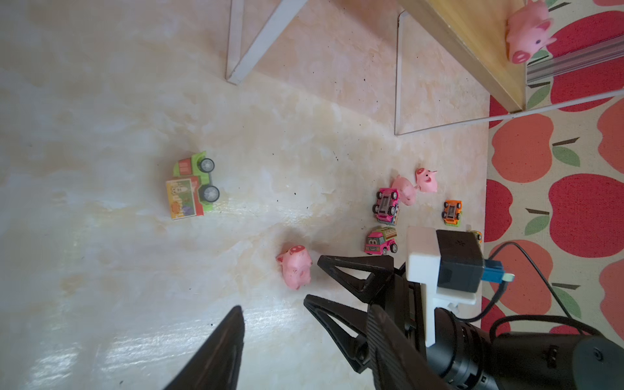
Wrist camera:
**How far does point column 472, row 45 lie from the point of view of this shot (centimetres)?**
That's 16.1 cm.

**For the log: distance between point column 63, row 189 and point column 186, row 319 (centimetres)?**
I'd say 13.2 cm.

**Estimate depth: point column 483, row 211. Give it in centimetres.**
Approximately 62.2 cm.

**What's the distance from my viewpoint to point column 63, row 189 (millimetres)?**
It's about 151 mm away.

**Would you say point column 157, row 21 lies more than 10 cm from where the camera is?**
Yes

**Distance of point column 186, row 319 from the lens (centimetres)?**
About 19.3 cm.

